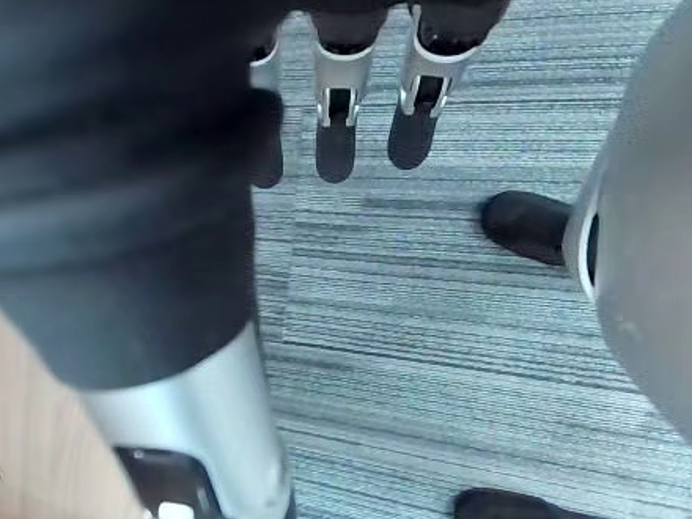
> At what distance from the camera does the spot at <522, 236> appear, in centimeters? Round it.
It's about 55 cm away.
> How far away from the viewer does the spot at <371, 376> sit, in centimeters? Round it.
Depth: 60 cm.
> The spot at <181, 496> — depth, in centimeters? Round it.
I'd estimate 6 cm.
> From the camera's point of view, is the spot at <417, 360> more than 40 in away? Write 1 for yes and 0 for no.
0
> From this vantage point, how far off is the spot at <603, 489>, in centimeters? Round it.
Depth: 55 cm.
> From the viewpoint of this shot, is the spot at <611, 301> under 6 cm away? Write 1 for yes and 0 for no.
0
